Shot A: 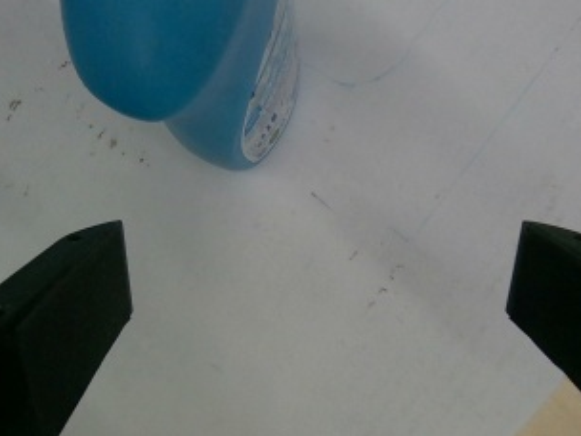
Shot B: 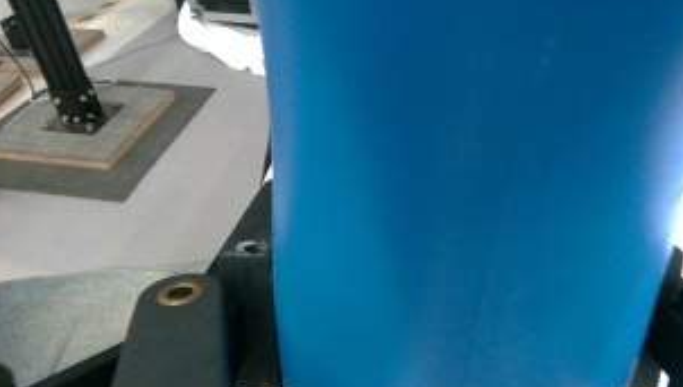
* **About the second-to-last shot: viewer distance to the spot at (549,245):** 8.4 centimetres
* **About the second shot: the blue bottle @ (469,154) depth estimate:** 4.7 centimetres
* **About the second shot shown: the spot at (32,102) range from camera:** 168.2 centimetres
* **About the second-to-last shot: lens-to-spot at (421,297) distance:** 25.5 centimetres
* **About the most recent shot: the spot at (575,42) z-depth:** 4.0 centimetres
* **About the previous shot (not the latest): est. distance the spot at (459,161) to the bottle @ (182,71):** 19.5 centimetres
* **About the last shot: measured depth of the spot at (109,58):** 198.3 centimetres
